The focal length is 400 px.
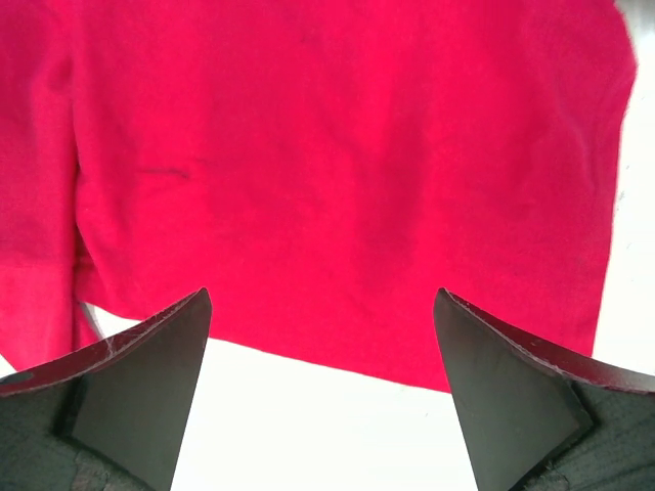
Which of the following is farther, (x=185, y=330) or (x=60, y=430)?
(x=185, y=330)

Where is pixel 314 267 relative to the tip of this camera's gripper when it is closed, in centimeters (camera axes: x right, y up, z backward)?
(-0.6, 0.6, -14.1)

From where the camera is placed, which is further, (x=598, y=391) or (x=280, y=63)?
(x=280, y=63)

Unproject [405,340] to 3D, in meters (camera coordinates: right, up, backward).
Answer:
(0.058, -0.068, -0.291)

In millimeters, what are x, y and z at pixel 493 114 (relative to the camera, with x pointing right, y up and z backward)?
(111, 88, -263)

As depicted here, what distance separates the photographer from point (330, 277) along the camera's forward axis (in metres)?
0.29

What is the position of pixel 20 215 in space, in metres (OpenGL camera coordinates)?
(-0.229, 0.024, -0.297)

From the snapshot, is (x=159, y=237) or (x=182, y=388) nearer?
(x=182, y=388)

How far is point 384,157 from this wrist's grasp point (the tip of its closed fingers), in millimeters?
155

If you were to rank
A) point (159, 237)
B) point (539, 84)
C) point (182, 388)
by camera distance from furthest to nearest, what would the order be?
point (159, 237), point (539, 84), point (182, 388)

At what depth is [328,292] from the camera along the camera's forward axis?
0.29 metres

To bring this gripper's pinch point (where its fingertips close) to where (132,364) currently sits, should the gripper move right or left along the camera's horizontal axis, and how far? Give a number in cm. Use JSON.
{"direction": "left", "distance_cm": 4.2}

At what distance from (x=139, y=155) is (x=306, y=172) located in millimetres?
120

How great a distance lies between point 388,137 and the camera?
272 millimetres

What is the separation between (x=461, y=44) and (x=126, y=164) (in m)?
0.24

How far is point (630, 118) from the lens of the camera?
260mm

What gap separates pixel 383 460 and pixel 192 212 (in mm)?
239

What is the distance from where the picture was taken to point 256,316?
0.30m

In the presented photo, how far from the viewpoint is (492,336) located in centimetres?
10.0

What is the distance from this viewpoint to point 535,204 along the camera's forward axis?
0.884ft

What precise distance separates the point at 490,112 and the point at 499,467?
23.0 centimetres

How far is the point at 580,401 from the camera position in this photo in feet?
0.21

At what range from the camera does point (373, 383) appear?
0.30 m

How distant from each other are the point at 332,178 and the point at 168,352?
0.19 m

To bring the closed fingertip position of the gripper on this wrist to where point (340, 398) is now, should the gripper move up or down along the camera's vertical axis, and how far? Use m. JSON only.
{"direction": "down", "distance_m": 0.095}

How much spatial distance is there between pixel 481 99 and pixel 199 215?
0.690 feet

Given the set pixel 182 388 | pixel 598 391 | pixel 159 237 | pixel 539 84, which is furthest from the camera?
pixel 159 237
